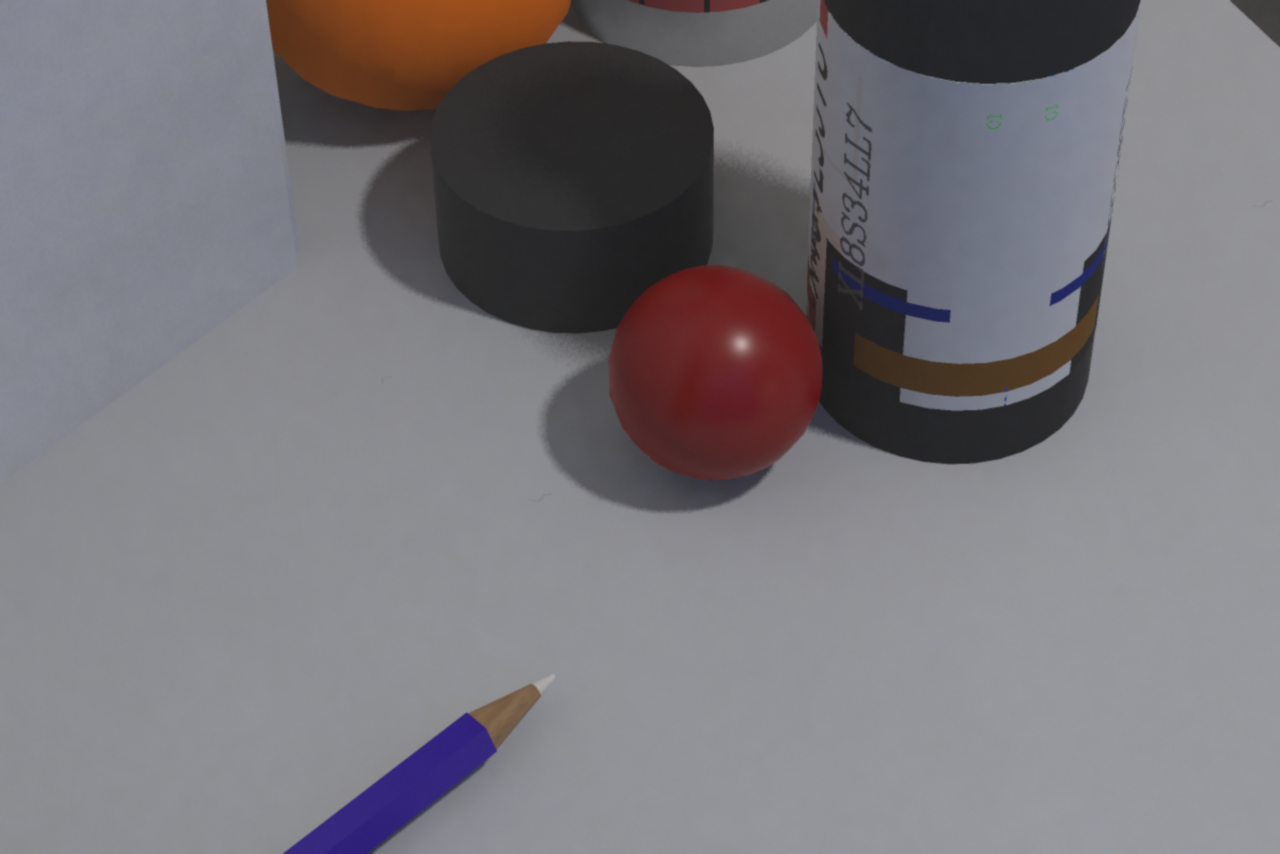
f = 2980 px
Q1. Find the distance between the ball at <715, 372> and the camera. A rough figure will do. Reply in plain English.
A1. Somewhere near 533 mm.

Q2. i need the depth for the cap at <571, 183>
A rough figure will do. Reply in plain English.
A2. It's 576 mm away.

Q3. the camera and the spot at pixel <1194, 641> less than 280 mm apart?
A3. no

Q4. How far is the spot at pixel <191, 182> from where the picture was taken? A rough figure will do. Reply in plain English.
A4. It's roughly 563 mm from the lens.

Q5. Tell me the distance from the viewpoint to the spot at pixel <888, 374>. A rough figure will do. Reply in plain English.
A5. The spot at pixel <888, 374> sits about 550 mm away.

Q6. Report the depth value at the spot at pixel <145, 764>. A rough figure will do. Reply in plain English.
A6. 518 mm or so.

